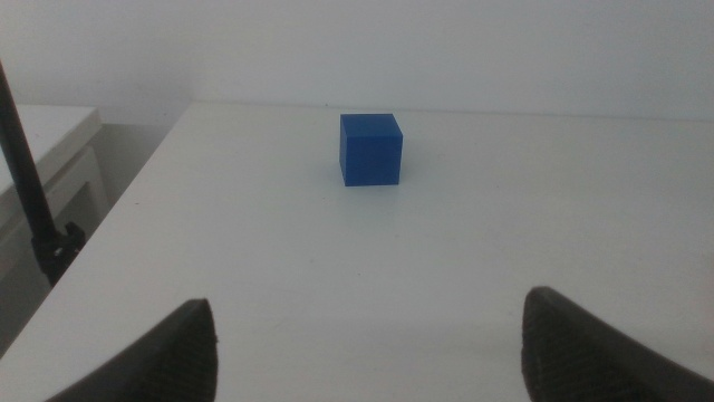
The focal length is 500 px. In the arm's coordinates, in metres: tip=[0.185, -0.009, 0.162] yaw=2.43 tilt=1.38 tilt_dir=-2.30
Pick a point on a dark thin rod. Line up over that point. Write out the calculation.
Dark thin rod: pixel (13, 141)
Spot straight below the gripper: below the picture
Gap right in the picture ~ -0.278 m
Gap up in the picture ~ 0.296 m
Picture right, in the arm's axes = (cos(yaw), sin(yaw)) = (cos(2.43), sin(2.43)) = (-0.757, 0.653)
Picture up, in the arm's axes = (-sin(yaw), cos(yaw)) = (-0.653, -0.757)
Move = gap right * picture right + gap up * picture up = -0.278 * (-0.757, 0.653) + 0.296 * (-0.653, -0.757) = (0.017, -0.406) m
Goal = tip + move = (0.185, -0.009) + (0.017, -0.406) = (0.202, -0.415) m
Length of the move = sqrt(0.017**2 + (-0.406)**2) = 0.406 m
Lined up before the move (within 0.02 m)? 0.406 >= 0.02, so no
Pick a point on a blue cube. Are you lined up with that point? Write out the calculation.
Blue cube: pixel (370, 133)
Spot straight below the gripper: below the picture
Gap right in the picture ~ 0.016 m
Gap up in the picture ~ 0.326 m
Picture right, in the arm's axes = (cos(yaw), sin(yaw)) = (cos(2.43), sin(2.43)) = (-0.757, 0.653)
Picture up, in the arm's axes = (-sin(yaw), cos(yaw)) = (-0.653, -0.757)
Move = gap right * picture right + gap up * picture up = 0.016 * (-0.757, 0.653) + 0.326 * (-0.653, -0.757) = (-0.225, -0.236) m
Goal = tip + move = (0.185, -0.009) + (-0.225, -0.236) = (-0.040, -0.245) m
Length of the move = sqrt((-0.225)**2 + (-0.236)**2) = 0.326 m
Lined up (within 0.02 m)? 0.326 >= 0.02, so no
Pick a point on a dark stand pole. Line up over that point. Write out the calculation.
Dark stand pole: pixel (56, 247)
Spot straight below the gripper: below the picture
Gap right in the picture ~ -0.268 m
Gap up in the picture ~ 0.291 m
Picture right, in the arm's axes = (cos(yaw), sin(yaw)) = (cos(2.43), sin(2.43)) = (-0.757, 0.653)
Picture up, in the arm's axes = (-sin(yaw), cos(yaw)) = (-0.653, -0.757)
Move = gap right * picture right + gap up * picture up = -0.268 * (-0.757, 0.653) + 0.291 * (-0.653, -0.757) = (0.013, -0.395) m
Goal = tip + move = (0.185, -0.009) + (0.013, -0.395) = (0.198, -0.404) m
Length of the move = sqrt(0.013**2 + (-0.395)**2) = 0.395 m
Lined up before the move (within 0.02 m)? 0.395 >= 0.02, so no
